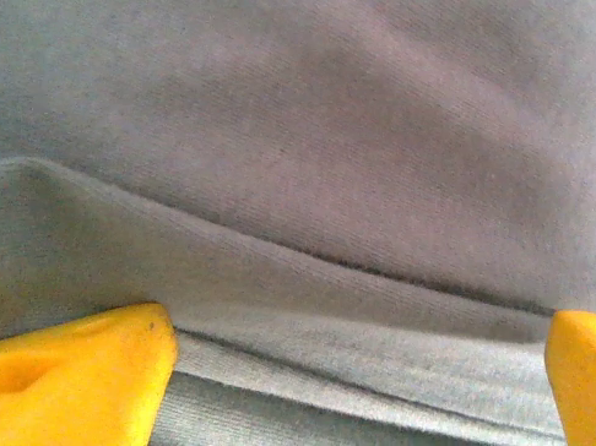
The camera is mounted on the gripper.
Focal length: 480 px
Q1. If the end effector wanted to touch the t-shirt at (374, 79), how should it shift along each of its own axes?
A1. 0.3 centimetres to the right / 4.3 centimetres up / 2.6 centimetres forward

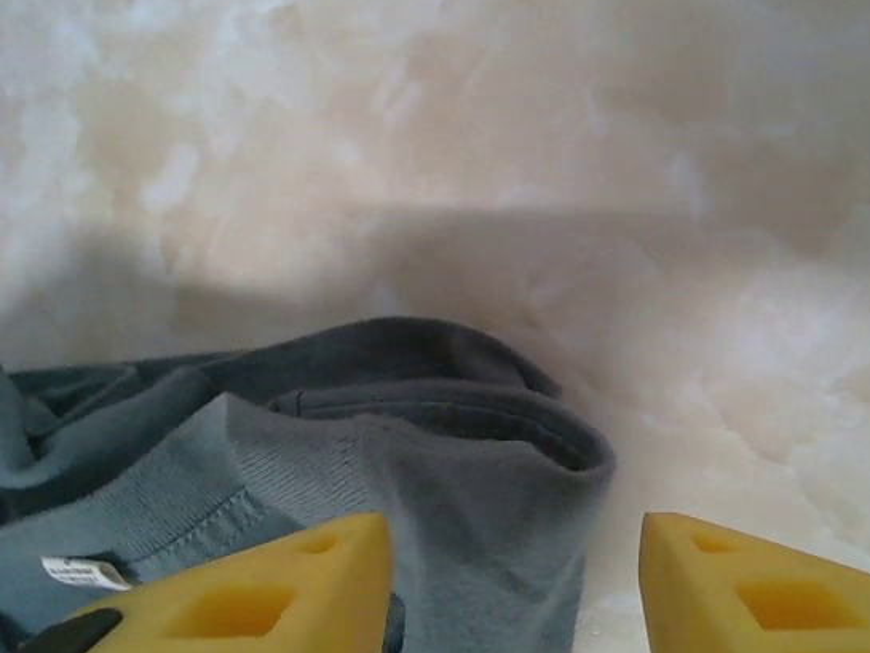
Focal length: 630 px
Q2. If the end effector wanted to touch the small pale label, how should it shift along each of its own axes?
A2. 10.7 centimetres to the left / 5.5 centimetres down / 4.2 centimetres forward

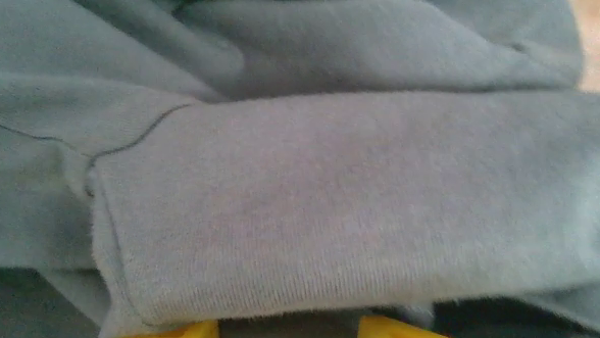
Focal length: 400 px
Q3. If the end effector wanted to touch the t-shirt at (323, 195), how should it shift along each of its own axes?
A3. 0.6 centimetres to the right / 3.7 centimetres up / 0.2 centimetres back

